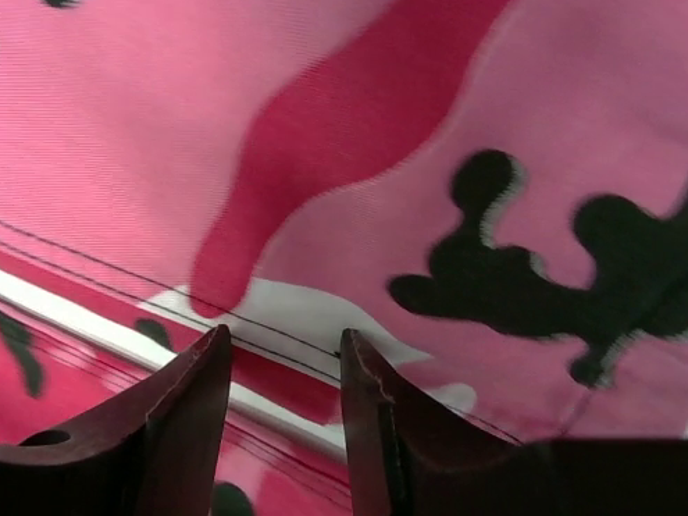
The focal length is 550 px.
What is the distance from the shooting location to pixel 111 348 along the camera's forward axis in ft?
0.54

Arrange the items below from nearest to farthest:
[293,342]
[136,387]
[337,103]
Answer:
[136,387], [337,103], [293,342]

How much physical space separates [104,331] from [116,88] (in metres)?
0.07

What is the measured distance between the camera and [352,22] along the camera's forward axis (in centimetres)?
11.7

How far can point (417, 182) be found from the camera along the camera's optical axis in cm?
12.9

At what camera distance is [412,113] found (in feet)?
0.40

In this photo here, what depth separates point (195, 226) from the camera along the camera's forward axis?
143 millimetres

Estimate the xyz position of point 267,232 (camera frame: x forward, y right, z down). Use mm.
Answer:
(141, -20, -7)

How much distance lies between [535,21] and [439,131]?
28 millimetres

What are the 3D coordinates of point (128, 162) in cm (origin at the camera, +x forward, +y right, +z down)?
(13.8, -5.6, -2.5)

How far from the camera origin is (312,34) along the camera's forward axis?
0.12m

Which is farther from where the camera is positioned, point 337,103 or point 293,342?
point 293,342

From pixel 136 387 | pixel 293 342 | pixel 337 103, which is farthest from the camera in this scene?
pixel 293 342

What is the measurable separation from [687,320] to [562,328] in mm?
27

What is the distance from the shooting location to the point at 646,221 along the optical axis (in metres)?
0.12

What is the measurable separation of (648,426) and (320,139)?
4.48 inches

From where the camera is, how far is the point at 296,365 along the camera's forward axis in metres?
0.15

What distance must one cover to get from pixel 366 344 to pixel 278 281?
30mm

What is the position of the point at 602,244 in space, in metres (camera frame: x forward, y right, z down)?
(0.128, 0.059, -0.003)

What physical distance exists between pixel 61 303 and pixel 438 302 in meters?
0.11

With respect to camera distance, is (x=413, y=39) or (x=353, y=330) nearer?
(x=413, y=39)

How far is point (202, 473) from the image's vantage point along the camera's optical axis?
0.11m
